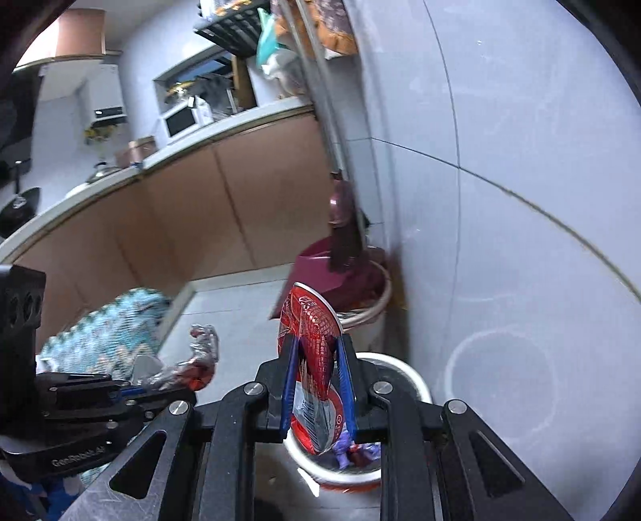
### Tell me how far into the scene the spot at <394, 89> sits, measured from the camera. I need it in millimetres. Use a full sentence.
In camera coordinates, the spot at <394, 89> has a depth of 281 mm.

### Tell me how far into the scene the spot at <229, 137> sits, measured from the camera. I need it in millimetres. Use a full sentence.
In camera coordinates, the spot at <229, 137> has a depth of 833 mm.

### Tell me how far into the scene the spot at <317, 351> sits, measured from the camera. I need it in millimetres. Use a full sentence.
In camera coordinates, the spot at <317, 351> has a depth of 105 mm.

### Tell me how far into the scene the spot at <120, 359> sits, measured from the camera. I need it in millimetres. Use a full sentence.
In camera coordinates, the spot at <120, 359> has a depth of 259 mm.

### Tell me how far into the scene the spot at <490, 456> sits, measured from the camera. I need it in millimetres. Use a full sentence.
In camera coordinates, the spot at <490, 456> has a depth of 42 mm.

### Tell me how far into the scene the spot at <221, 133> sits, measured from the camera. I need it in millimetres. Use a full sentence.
In camera coordinates, the spot at <221, 133> has a depth of 823 mm.

